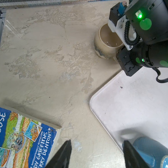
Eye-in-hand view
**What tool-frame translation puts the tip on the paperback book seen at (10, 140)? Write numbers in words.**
Left: twenty-three centimetres, then down: sixteen centimetres, then forward: ten centimetres

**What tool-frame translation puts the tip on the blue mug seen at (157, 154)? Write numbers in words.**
Right: thirteen centimetres, then down: thirteen centimetres, then forward: five centimetres

